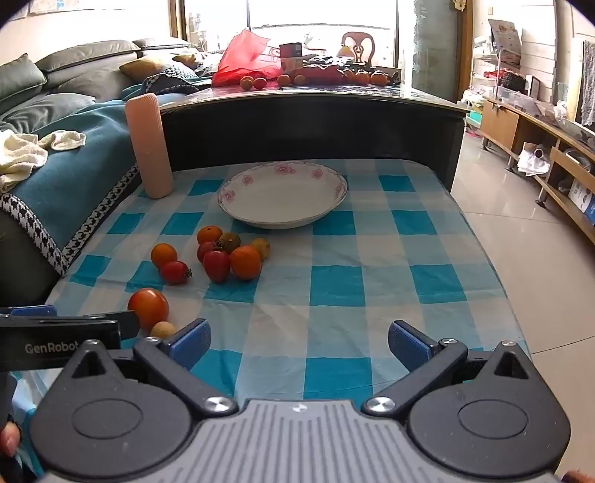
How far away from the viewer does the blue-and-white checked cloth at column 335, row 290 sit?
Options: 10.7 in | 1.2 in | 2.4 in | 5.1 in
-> 10.7 in
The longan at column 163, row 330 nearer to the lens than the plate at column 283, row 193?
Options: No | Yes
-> Yes
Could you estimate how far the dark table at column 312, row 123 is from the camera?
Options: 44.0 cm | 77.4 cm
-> 44.0 cm
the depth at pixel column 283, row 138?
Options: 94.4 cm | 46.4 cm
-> 46.4 cm
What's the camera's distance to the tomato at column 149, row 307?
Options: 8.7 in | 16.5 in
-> 8.7 in
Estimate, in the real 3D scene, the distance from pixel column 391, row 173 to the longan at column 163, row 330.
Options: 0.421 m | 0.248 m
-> 0.421 m
